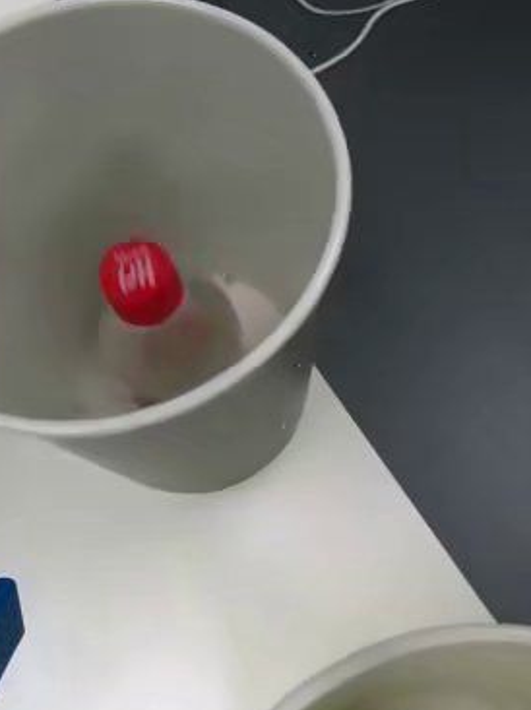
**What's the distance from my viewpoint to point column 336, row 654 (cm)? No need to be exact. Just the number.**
45

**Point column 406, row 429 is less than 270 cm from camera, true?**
Yes

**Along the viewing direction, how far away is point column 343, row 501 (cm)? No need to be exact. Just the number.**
49

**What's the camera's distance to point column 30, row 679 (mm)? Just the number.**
465

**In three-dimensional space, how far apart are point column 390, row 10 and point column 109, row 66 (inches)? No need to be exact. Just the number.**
55

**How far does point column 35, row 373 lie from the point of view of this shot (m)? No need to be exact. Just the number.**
0.44

